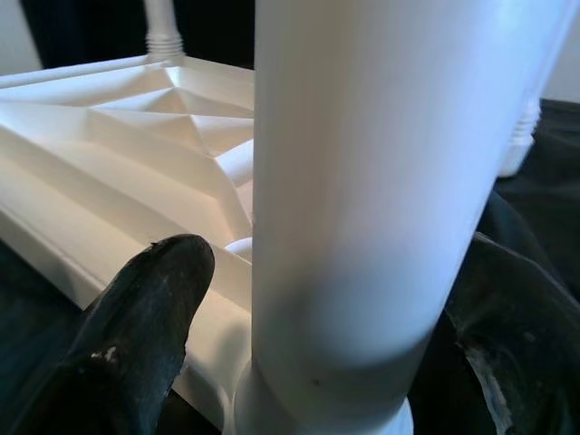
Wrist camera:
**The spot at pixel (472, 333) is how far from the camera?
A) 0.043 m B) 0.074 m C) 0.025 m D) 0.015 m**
B)

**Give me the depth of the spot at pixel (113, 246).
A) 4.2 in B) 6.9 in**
B)

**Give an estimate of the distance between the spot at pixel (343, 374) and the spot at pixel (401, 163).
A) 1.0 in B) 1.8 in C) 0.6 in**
B)

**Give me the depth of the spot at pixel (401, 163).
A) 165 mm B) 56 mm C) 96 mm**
B)

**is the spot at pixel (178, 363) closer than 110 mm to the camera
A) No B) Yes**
B)

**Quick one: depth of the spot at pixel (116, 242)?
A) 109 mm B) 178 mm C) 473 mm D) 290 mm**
B)

